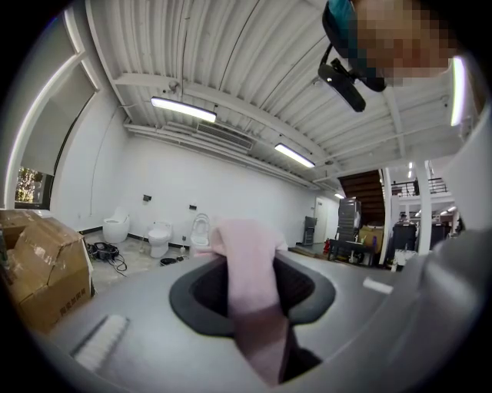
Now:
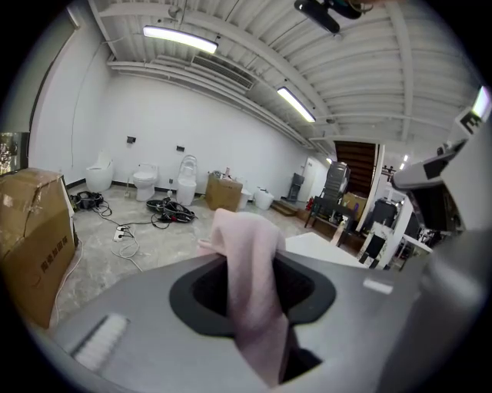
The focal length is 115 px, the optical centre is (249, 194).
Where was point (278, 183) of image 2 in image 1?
[290, 228]
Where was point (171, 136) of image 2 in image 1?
[183, 195]
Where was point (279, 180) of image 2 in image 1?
[291, 226]
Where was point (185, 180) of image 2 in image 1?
[198, 237]
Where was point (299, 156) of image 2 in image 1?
[307, 199]
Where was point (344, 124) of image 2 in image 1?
[344, 160]
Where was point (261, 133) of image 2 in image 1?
[267, 185]
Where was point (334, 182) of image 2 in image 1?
[346, 219]
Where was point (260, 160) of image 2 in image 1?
[269, 210]
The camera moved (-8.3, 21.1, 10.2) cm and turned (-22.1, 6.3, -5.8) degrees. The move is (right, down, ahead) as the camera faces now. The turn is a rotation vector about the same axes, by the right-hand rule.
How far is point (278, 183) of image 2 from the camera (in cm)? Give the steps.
Match in image 1: (290, 228)
Lens distortion: small
Corrected for the turn = (290, 228) rotated by (22.1, -6.3, 5.8) degrees = (274, 185)
Parallax in x = 274 − 278 = -4 px, too small to triangulate
Estimated depth ≈ 402.9 cm
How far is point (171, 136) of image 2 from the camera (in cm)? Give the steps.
Match in image 1: (183, 195)
Lens distortion: too large to triangulate
Estimated depth ≈ 202.5 cm
